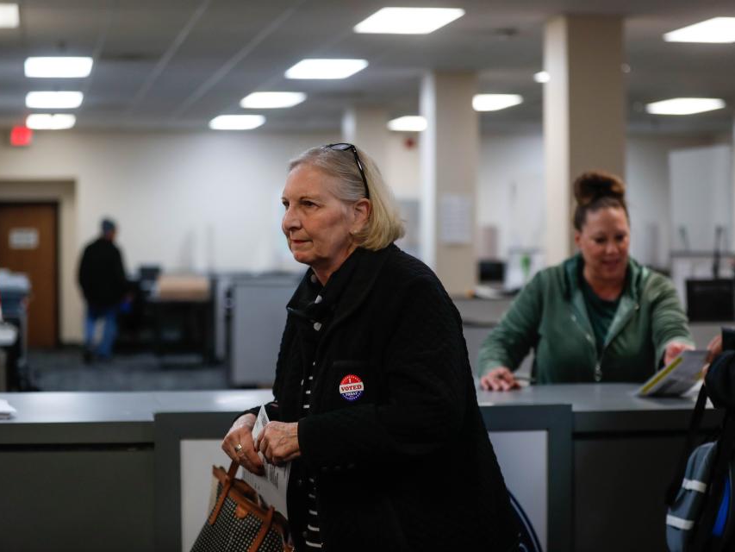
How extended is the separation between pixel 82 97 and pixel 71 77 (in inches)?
63.4

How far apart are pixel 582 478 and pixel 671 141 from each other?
1585cm

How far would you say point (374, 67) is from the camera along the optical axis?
10742mm

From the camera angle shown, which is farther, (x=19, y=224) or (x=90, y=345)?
(x=19, y=224)

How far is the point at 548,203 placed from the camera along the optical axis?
8.62m

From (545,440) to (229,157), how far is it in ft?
47.3

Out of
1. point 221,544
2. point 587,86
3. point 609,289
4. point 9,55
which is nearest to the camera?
point 221,544

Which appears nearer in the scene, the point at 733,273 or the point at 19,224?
the point at 733,273

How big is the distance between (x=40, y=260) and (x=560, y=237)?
10536 millimetres

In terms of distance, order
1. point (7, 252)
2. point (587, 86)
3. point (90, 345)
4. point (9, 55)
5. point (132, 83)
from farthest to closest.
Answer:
1. point (7, 252)
2. point (90, 345)
3. point (132, 83)
4. point (9, 55)
5. point (587, 86)

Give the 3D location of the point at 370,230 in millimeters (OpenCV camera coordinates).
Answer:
(5, -85, 2156)

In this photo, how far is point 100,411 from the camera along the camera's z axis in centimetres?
306

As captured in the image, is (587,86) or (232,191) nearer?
(587,86)

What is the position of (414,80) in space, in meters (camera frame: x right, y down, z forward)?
(0.48, -1.98, 11.66)

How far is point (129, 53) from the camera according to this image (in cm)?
973

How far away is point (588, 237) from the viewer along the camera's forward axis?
364cm

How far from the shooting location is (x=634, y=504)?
313 cm

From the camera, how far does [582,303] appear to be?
11.9 feet

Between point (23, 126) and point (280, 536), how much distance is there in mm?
14909

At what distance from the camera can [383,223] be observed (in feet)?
7.07

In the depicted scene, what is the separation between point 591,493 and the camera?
3.11 m

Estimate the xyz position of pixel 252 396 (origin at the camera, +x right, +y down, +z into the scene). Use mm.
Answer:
(-324, 340, 3252)

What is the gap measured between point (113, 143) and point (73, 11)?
907cm
